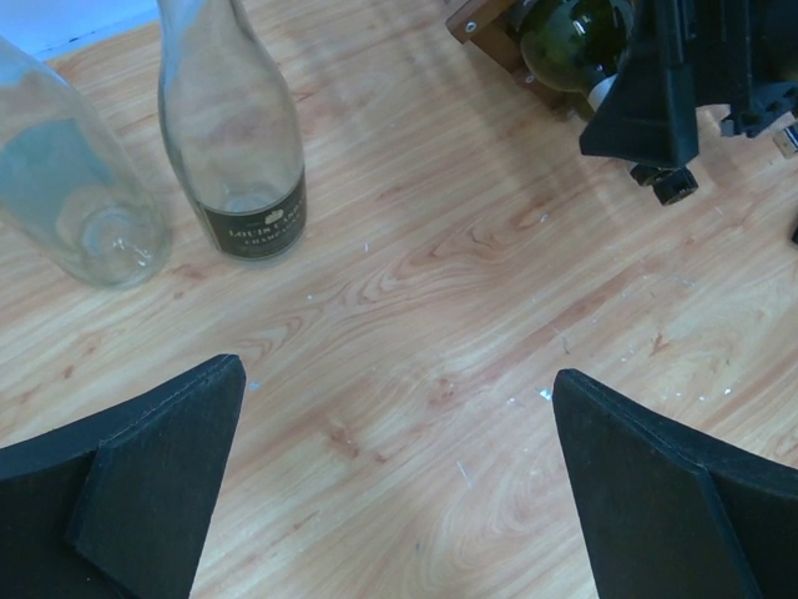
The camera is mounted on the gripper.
### If I pad the canvas so the labelled bottle at pixel <225, 100> ends up centred, which side needs the extra padding, left or right?
left

### Suppose the robot spins its wrist half a turn around the camera's viewing axis. Would the green wine bottle at pixel <574, 31> then appear right or left of the labelled bottle at pixel <225, 100>?
left

